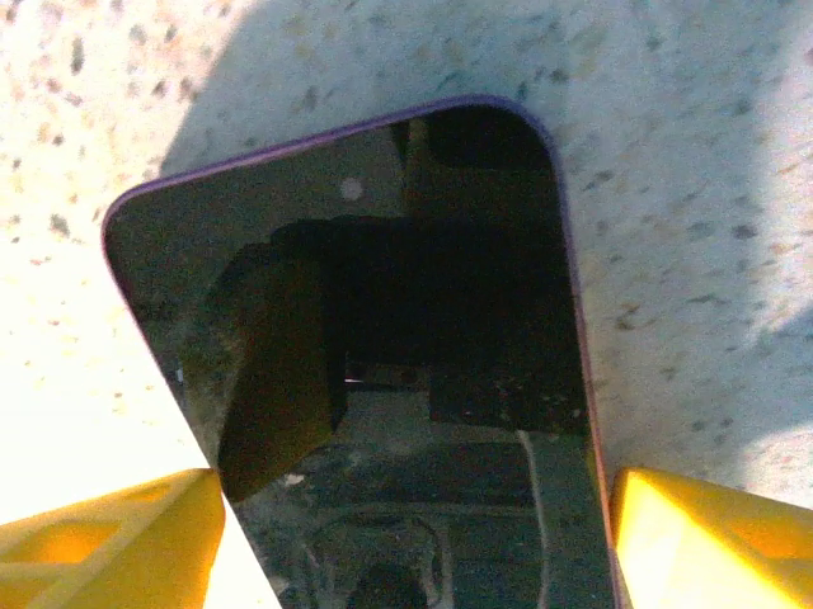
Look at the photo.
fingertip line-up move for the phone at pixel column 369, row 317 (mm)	left: 8, up: 36
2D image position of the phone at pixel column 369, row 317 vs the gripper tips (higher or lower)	higher
